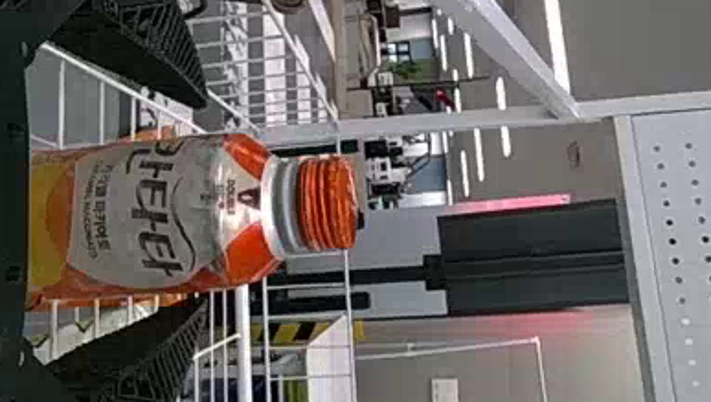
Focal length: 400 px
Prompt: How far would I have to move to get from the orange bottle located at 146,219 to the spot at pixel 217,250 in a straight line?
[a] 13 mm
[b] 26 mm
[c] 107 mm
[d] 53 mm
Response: b

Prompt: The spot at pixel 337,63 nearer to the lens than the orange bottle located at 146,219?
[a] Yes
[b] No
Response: b

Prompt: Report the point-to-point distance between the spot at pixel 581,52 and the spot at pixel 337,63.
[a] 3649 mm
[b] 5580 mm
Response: a

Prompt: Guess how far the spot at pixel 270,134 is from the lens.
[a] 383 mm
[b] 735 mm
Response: a

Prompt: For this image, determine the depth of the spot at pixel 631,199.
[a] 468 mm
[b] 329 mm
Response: b

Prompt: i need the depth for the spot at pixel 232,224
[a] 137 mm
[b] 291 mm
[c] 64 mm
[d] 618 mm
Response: a

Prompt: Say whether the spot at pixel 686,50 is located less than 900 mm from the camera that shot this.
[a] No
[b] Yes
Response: a

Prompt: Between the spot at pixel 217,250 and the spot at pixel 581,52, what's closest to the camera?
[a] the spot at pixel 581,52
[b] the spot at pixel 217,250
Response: b

